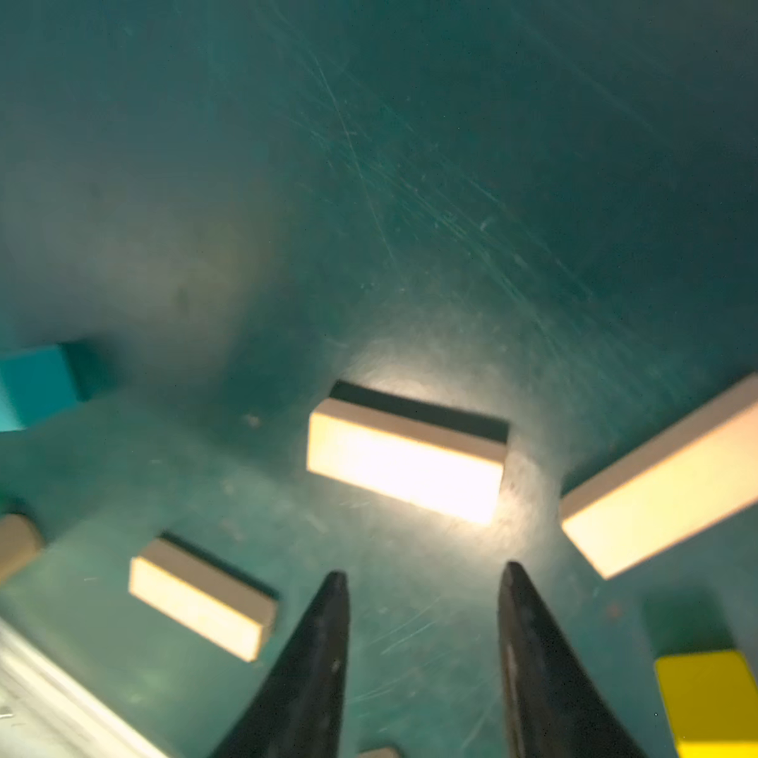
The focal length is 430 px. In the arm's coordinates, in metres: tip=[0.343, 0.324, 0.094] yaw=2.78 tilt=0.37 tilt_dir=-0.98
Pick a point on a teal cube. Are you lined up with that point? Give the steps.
Teal cube: at (16, 390)
Going straight down, the gripper lands at: (459, 458)
Offset right in the picture ≈ -0.200 m
Offset up in the picture ≈ 0.007 m
Picture right, in the arm's axes = (cos(yaw), sin(yaw)) = (cos(2.78), sin(2.78)) = (-0.935, 0.354)
Picture up, in the arm's axes = (-sin(yaw), cos(yaw)) = (-0.354, -0.935)
Move = offset right × picture right + offset up × picture up = -0.200 × (-0.935, 0.354) + 0.007 × (-0.354, -0.935) = (0.185, -0.077) m
Target = tip + move = (0.343, 0.324) + (0.185, -0.077) = (0.528, 0.247) m
Length of the move = √(0.185² + (-0.077)²) = 0.200 m
Lined up (within 0.02 m)? 0.200 ≥ 0.02, so no
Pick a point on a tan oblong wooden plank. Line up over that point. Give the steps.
Tan oblong wooden plank: at (745, 446)
Going straight down, the gripper lands at: (459, 458)
Offset right in the picture ≈ 0.083 m
Offset up in the picture ≈ 0.016 m
Picture right, in the arm's axes = (cos(yaw), sin(yaw)) = (cos(2.78), sin(2.78)) = (-0.935, 0.354)
Picture up, in the arm's axes = (-sin(yaw), cos(yaw)) = (-0.354, -0.935)
Move = offset right × picture right + offset up × picture up = 0.083 × (-0.935, 0.354) + 0.016 × (-0.354, -0.935) = (-0.083, 0.014) m
Target = tip + move = (0.343, 0.324) + (-0.083, 0.014) = (0.260, 0.338) m
Length of the move = √((-0.083)² + 0.014²) = 0.084 m
Lined up before moving (within 0.02 m)? 0.084 ≥ 0.02, so no
